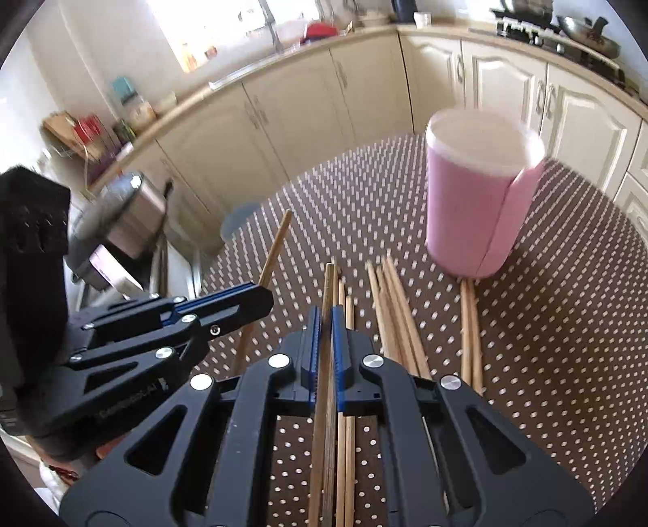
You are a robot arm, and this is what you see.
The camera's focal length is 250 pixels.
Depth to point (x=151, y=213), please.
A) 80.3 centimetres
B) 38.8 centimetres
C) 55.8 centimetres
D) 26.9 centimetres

C) 55.8 centimetres

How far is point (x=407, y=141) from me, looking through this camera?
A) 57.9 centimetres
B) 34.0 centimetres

B) 34.0 centimetres

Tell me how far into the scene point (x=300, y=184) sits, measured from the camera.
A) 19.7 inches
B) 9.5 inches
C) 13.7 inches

C) 13.7 inches

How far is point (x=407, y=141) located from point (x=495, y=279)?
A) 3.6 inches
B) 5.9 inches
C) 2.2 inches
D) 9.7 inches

D) 9.7 inches

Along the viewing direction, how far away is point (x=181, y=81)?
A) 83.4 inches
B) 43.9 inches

B) 43.9 inches

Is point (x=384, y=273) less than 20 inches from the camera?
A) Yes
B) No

A) Yes

